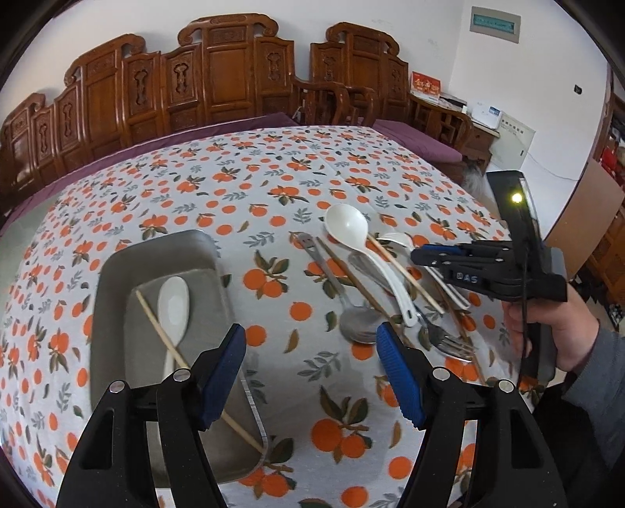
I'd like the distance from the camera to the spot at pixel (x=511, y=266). The camera is separated from the spot at pixel (x=511, y=266) by 16 centimeters.
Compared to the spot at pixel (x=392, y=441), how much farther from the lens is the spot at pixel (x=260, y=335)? Taking the spot at pixel (x=392, y=441) as the reference, the spot at pixel (x=260, y=335) is farther away by 6 centimeters.
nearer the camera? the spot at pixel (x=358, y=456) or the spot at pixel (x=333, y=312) Between the spot at pixel (x=358, y=456) and the spot at pixel (x=333, y=312), the one that comes first in depth is the spot at pixel (x=358, y=456).
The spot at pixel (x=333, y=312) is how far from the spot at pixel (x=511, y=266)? The distance separating the spot at pixel (x=511, y=266) and the spot at pixel (x=333, y=312) is roughly 17 centimeters.
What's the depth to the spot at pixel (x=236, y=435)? The camera sees the spot at pixel (x=236, y=435) at a depth of 14 centimeters.
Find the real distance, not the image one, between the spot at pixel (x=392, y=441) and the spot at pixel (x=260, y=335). The straight-line distance between the spot at pixel (x=392, y=441) and the spot at pixel (x=260, y=335) is 15 centimeters.
